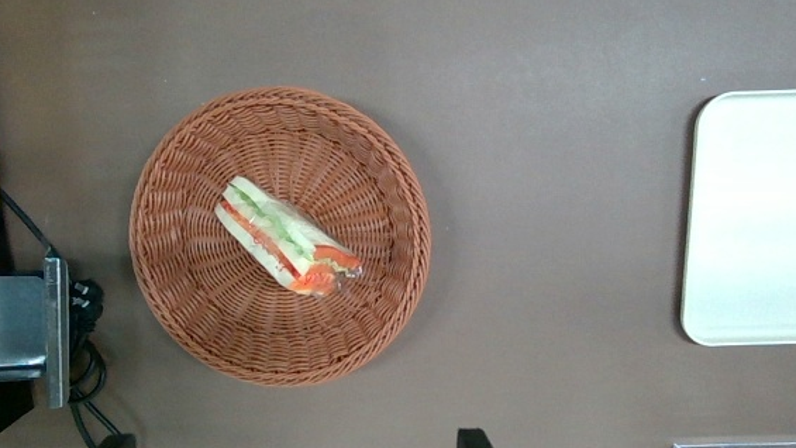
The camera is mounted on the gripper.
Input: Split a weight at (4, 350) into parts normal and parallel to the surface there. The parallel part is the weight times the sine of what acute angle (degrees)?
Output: 19
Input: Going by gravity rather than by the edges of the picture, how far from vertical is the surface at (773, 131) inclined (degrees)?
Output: 90
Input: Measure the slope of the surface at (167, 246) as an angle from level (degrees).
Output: 53
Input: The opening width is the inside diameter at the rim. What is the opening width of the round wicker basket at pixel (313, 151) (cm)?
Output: 27.4
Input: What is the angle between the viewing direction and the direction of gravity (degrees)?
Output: 8
